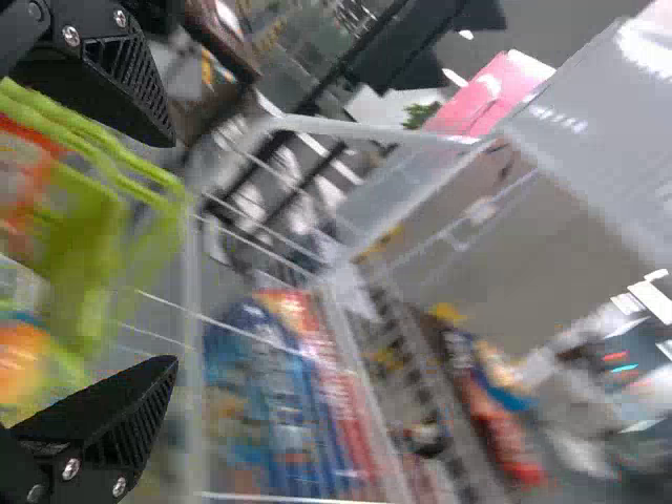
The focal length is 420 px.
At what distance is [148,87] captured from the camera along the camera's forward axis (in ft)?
0.420

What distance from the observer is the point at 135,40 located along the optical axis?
0.390ft

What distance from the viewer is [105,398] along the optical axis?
123 millimetres

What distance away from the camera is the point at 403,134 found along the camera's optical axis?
549 millimetres

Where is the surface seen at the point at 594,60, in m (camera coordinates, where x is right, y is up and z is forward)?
(0.324, 0.242, 0.523)

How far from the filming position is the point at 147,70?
12.5 centimetres

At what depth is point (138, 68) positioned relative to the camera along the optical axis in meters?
0.122

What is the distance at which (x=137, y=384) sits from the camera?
13.3 centimetres

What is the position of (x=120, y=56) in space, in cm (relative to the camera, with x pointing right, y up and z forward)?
(-6.2, 5.4, 11.5)

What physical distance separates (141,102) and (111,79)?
0.015 m

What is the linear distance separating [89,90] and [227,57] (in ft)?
4.040

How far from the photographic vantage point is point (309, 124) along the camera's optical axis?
49.7cm

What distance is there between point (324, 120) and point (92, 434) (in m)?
0.452

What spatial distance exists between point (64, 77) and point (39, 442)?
95mm

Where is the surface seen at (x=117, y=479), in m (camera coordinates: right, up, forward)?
(-0.063, -0.065, 0.115)

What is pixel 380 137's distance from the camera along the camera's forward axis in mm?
532
